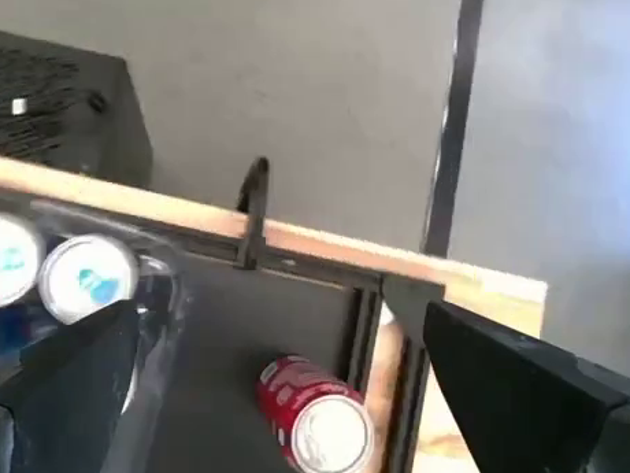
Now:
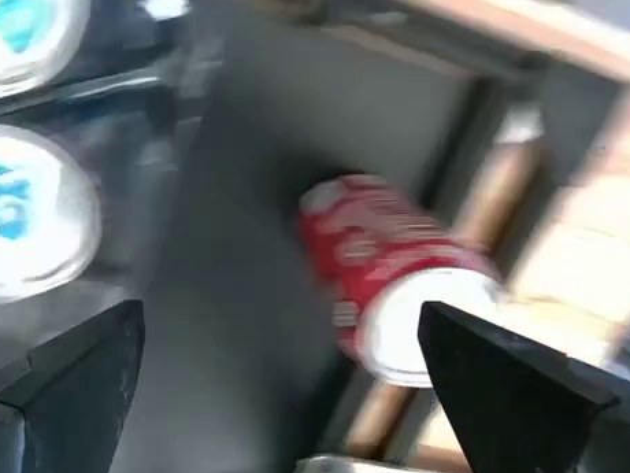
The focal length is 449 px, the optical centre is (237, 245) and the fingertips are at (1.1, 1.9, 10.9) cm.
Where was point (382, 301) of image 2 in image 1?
[300, 423]
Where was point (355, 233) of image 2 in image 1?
[284, 387]
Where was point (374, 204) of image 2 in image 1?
[295, 369]
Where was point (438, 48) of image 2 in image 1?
[326, 276]
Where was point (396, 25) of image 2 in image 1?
[295, 266]
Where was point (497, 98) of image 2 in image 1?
[367, 300]
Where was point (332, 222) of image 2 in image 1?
[273, 385]
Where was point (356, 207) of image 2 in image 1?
[286, 372]
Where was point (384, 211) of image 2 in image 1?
[299, 372]
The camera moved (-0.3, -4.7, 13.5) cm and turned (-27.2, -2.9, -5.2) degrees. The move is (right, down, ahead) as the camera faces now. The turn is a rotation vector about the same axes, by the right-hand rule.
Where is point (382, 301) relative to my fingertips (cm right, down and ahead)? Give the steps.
Same point in image 1: (300, 423)
Lens distortion: small
Corrected for the turn = (300, 423) rotated by (27.2, 2.9, 5.2) degrees = (313, 207)
Parallax in y = 207 - 301 = -94 px
Pixels from centre = 207 - 245 = -38 px
Depth = (focal length * move down - pixels from centre * move ahead) / parallax = (449 * (-4.7) - (-38) * 13.5) / (-94) = (-2110.3 - (-513)) / (-94) = -1597.3 / (-94) = 17.0 cm
Right of the camera = (x - centre x) * depth / focal length = (382 - 237) * 17.0 / 449 = 5.5 cm
Down from the camera = (y - centre y) * depth / focal length = (301 - 245) * 17.0 / 449 = 2.1 cm
Offset = (right, down, depth) - fingertips = (5.5, 2.1, 17.0) - (1.1, 1.9, 10.9) = (4.4, 0.2, 6.1) cm
Between the fingers? no
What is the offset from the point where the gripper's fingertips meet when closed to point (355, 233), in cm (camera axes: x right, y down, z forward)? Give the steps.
Same point in image 1: (284, 387)
Lens distortion: small
Corrected for the turn = (284, 387) rotated by (27.2, 2.9, 5.2) degrees = (302, 174)
Parallax in y = 174 - 233 = -59 px
Pixels from centre = 174 - 245 = -71 px
Depth = (focal length * move down - pixels from centre * move ahead) / parallax = (449 * (-4.7) - (-71) * 13.5) / (-59) = (-2110.3 - (-958.5)) / (-59) = -1151.8 / (-59) = 19.5 cm
Right of the camera = (x - centre x) * depth / focal length = (355 - 237) * 19.5 / 449 = 5.1 cm
Down from the camera = (y - centre y) * depth / focal length = (233 - 245) * 19.5 / 449 = -0.5 cm
Offset = (right, down, depth) - fingertips = (5.1, -0.5, 19.5) - (1.1, 1.9, 10.9) = (4.0, -2.4, 8.6) cm
Between the fingers? no
